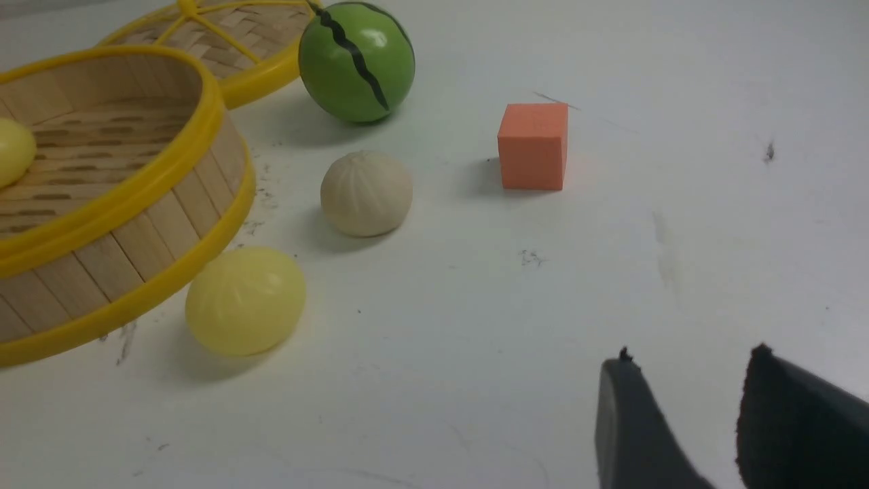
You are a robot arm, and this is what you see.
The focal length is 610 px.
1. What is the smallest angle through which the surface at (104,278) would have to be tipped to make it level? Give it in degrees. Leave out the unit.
88
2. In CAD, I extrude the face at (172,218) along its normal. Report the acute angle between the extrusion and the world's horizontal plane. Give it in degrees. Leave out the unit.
3
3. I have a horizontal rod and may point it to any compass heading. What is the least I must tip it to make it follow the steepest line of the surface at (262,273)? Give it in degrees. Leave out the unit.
24
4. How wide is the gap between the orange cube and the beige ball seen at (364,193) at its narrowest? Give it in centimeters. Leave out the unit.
5
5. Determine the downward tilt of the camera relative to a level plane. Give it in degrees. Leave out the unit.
42
